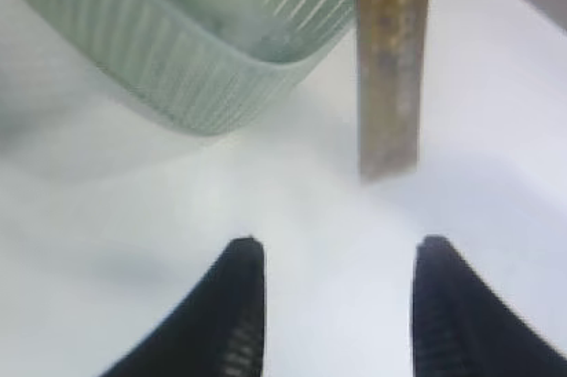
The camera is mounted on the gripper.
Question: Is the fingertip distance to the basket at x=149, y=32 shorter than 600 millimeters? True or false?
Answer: True.

